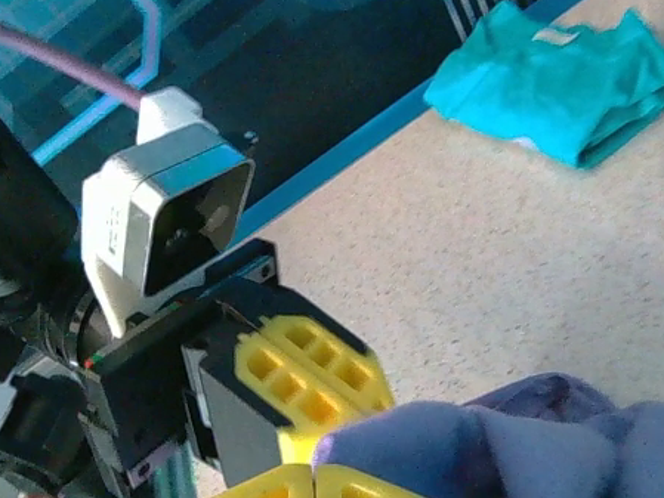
What distance separates the spot at pixel (287, 247) from the camera?
65.7 cm
Nearer to camera: the spot at pixel (43, 117), or the spot at pixel (633, 200)?
The spot at pixel (633, 200)
Distance of the spot at pixel (287, 247) relative to the spot at pixel (43, 117)?
31.1 cm
Which is at less depth: the spot at pixel (577, 101) or the spot at pixel (258, 455)?
The spot at pixel (258, 455)
What's the spatial distance between the spot at pixel (633, 200) and the spot at pixel (577, 101)?
9.7 cm
Which has the larger distance to the camera, the spot at pixel (3, 219) or the spot at pixel (460, 70)?
The spot at pixel (460, 70)
